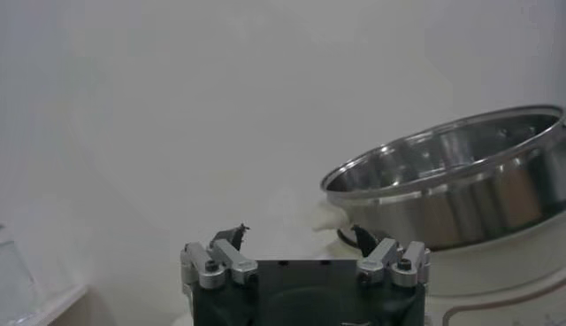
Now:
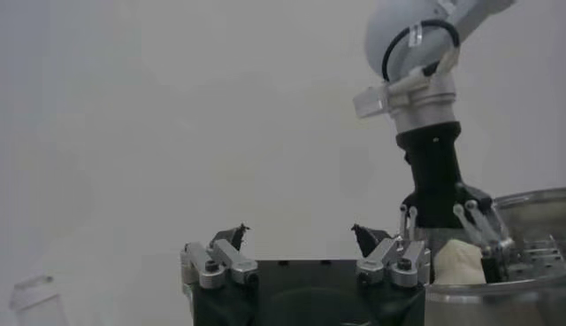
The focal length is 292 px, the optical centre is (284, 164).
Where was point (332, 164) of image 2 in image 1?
[288, 104]
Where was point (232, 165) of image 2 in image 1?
[188, 106]
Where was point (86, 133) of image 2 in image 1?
[20, 71]
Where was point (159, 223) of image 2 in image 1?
[115, 167]
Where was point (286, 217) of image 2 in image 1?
[245, 157]
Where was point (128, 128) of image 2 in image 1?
[70, 66]
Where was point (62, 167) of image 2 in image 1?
out of view
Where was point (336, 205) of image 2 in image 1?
[293, 144]
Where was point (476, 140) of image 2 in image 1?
[423, 80]
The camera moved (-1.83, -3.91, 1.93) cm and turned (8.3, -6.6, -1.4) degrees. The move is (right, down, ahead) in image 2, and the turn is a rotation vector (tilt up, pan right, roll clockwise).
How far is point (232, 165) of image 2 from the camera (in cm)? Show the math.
In image 1: (188, 106)
Lens distortion: small
Corrected for the turn = (188, 106) rotated by (-8.3, 6.6, 1.4) degrees = (226, 148)
Parallax in y = 148 - 165 = -17 px
Pixels from centre = 148 - 164 = -16 px
Depth = (focal length * move down - pixels from centre * move ahead) / parallax = (292 * (-3.91) - (-16) * 1.93) / (-17) = (-1141.72 - (-30.88)) / (-17) = -1110.84 / (-17) = 65.3 cm
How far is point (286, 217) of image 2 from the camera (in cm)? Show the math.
In image 1: (245, 157)
Lens distortion: small
Corrected for the turn = (245, 157) rotated by (-8.3, 6.6, 1.4) degrees = (278, 199)
Parallax in y = 199 - 217 = -18 px
Pixels from centre = 199 - 164 = 35 px
Depth = (focal length * move down - pixels from centre * move ahead) / parallax = (292 * (-3.91) - 35 * 1.93) / (-18) = (-1141.72 - 67.55) / (-18) = -1209.27 / (-18) = 67.2 cm
